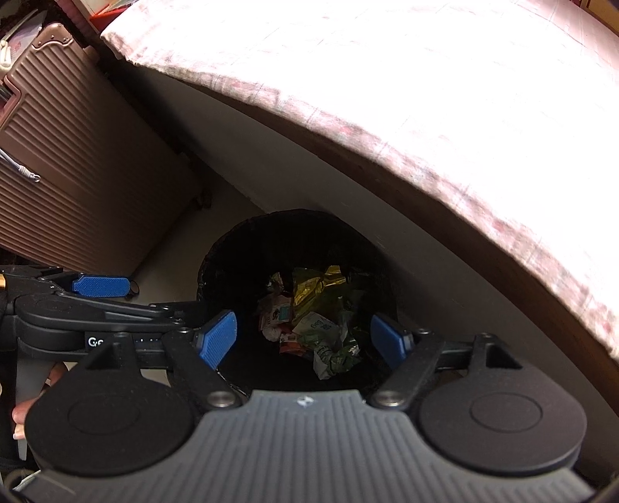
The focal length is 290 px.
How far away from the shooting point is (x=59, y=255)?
1.772 ft

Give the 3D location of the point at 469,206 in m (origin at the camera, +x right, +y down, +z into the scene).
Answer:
(0.076, -0.019, 0.118)

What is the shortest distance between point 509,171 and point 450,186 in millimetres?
38

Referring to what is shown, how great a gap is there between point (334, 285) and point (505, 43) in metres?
0.42

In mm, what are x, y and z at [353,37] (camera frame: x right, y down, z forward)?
(33, -152, 167)

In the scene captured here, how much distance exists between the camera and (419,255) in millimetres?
296

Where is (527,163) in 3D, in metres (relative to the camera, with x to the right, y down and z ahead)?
(0.119, -0.046, 0.118)

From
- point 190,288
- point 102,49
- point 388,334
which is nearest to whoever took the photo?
point 388,334

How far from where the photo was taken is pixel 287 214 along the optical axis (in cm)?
42.4

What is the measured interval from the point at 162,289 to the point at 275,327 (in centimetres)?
55.9

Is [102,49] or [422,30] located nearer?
[422,30]

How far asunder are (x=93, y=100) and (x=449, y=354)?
2.245 ft

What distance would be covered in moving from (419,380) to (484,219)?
0.288 feet

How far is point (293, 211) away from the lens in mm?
424

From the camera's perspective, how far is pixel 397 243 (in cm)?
32.2

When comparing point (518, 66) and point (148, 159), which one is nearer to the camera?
point (518, 66)

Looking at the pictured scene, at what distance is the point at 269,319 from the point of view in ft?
1.67

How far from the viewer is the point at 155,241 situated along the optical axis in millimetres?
839

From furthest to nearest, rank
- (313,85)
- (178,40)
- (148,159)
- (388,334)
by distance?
(148,159) > (178,40) > (313,85) > (388,334)

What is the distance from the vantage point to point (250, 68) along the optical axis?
0.17 meters

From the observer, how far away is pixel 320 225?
42.2cm

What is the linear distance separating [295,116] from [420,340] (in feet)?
0.43

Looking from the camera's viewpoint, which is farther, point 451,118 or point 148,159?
point 148,159
